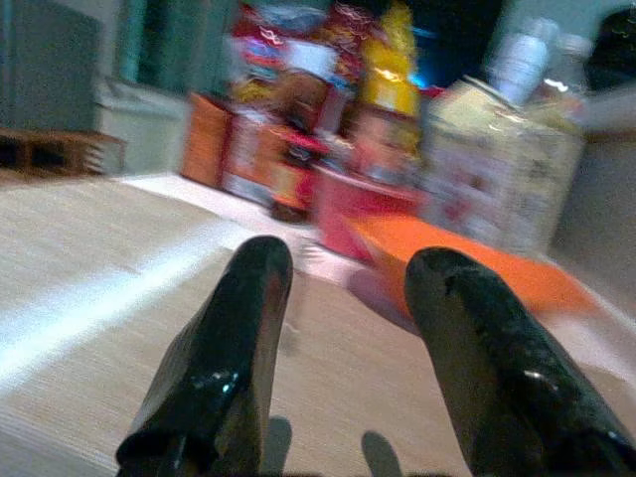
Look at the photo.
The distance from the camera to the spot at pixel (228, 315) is 0.066 meters.
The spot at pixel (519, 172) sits 0.406 meters from the camera.
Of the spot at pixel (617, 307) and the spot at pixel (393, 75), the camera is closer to the spot at pixel (617, 307).
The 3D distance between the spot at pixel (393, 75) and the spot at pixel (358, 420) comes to 0.459 meters.
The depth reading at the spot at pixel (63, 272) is 0.232 meters.
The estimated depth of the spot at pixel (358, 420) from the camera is 0.180 meters.
